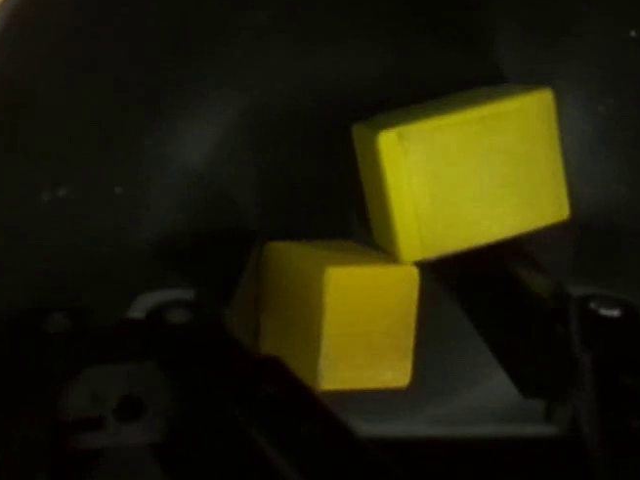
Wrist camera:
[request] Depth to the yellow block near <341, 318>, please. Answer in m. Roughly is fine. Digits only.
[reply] 0.14
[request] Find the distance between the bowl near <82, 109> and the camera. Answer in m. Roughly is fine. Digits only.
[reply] 0.12
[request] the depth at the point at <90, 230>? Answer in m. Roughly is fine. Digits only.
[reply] 0.13
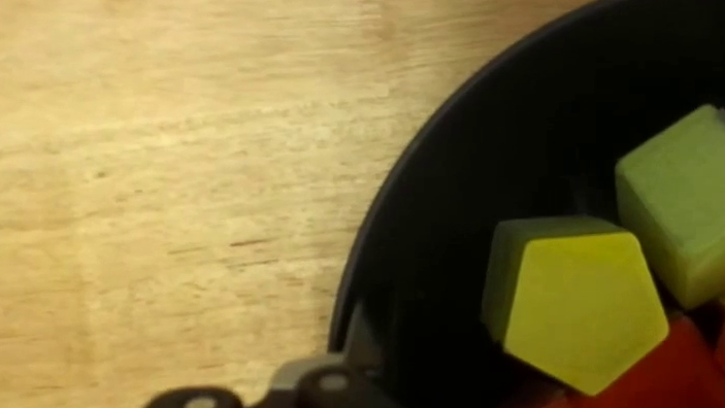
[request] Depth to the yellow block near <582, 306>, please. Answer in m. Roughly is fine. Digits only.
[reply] 0.17
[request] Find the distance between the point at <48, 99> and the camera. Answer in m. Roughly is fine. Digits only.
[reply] 0.24
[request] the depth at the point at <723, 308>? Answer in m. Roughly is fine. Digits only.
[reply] 0.17
